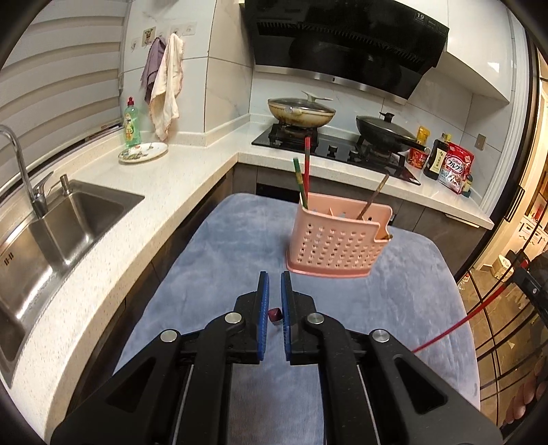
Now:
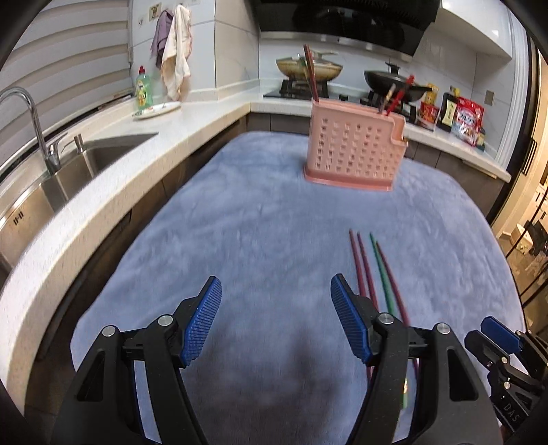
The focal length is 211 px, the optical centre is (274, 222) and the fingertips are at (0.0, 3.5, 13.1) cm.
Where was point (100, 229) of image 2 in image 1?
[102, 322]
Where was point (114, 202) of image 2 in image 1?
[110, 297]
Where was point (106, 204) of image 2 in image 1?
[103, 301]
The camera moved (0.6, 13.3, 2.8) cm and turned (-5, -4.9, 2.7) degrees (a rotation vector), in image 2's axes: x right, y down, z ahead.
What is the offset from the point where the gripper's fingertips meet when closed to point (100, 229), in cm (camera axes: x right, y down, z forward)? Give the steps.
In image 1: (102, 322)
Lens distortion: too large to triangulate
Depth by eye ≈ 22.1 cm
Right of the camera ≈ -24.3 cm
Down from the camera ≈ 1.1 cm
From the fingertips = (right, down, depth) - fingertips = (-24.3, 1.1, 22.1) - (0.0, 3.5, 13.1) = (-24.3, -2.4, 9.0) cm
If I closed now, would that point be between the fingertips? no
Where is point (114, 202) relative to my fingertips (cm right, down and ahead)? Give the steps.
In image 1: (110, 297)
Lens distortion: too large to triangulate
Depth by eye ≈ 24.2 cm
Right of the camera ≈ -23.3 cm
Down from the camera ≈ -2.8 cm
From the fingertips = (right, down, depth) - fingertips = (-23.3, -2.8, 24.2) - (0.0, 3.5, 13.1) = (-23.3, -6.3, 11.1) cm
If I closed now, would that point be between the fingertips? no
